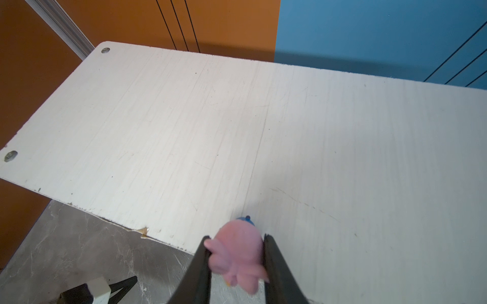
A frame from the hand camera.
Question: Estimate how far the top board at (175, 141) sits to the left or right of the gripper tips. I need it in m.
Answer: left: 0.063 metres

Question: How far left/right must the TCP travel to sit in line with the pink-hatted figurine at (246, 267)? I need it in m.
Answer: right: 0.003 metres

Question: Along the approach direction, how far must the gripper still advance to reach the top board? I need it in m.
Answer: about 0.089 metres

